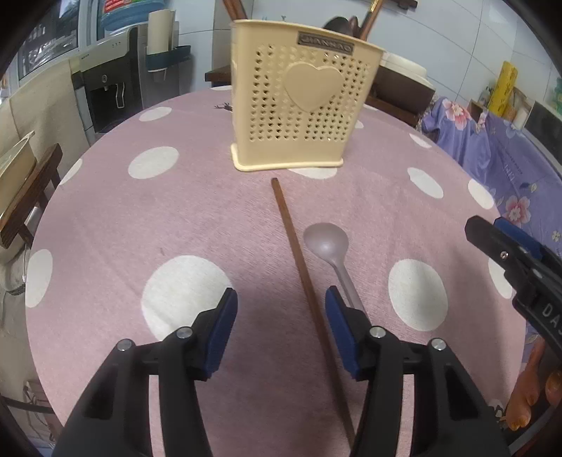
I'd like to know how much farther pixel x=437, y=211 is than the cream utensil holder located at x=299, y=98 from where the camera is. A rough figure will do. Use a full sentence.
How much farther pixel x=437, y=211 is than the cream utensil holder located at x=299, y=98 from the camera: 0.06 m.
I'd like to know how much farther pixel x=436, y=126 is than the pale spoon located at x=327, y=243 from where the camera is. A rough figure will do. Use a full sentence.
How much farther pixel x=436, y=126 is than the pale spoon located at x=327, y=243 from the camera: 0.35 m.
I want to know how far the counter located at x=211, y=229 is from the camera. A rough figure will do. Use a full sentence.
The counter located at x=211, y=229 appears at a camera distance of 0.17 m.
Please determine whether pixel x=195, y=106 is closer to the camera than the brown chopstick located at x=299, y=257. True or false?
False.
